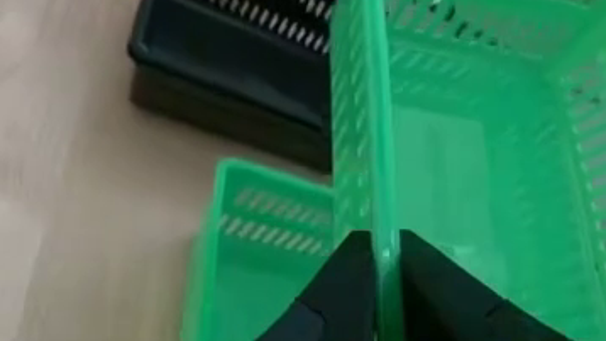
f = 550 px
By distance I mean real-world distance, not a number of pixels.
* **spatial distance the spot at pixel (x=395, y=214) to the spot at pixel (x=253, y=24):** 27 centimeters
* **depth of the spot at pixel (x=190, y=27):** 32 centimeters
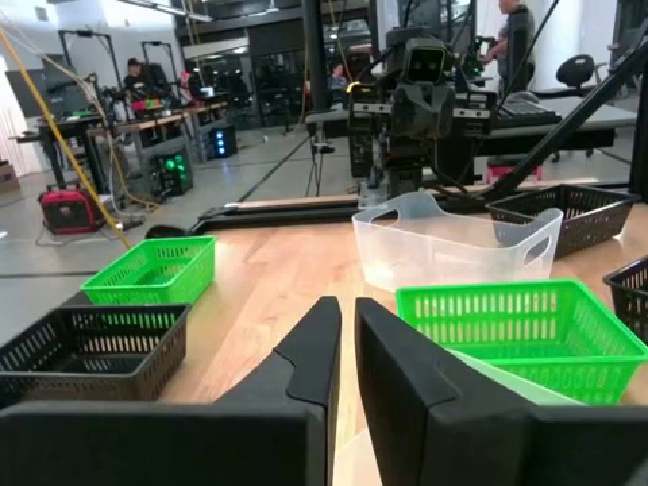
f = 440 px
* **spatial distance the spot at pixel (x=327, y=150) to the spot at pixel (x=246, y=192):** 238 centimeters
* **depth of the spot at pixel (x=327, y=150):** 122 centimeters
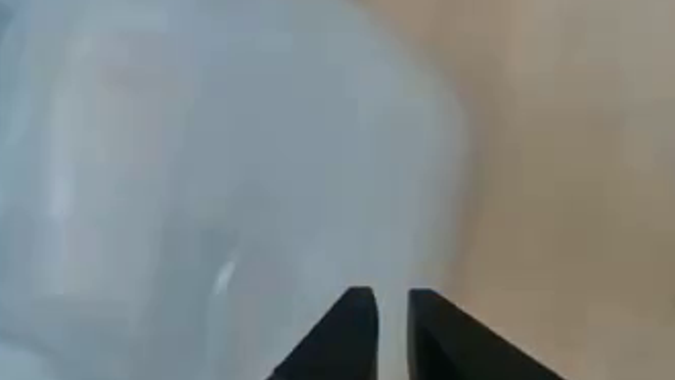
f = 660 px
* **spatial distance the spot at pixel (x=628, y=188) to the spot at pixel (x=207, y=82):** 14 centimeters
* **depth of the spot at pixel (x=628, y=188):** 17 centimeters
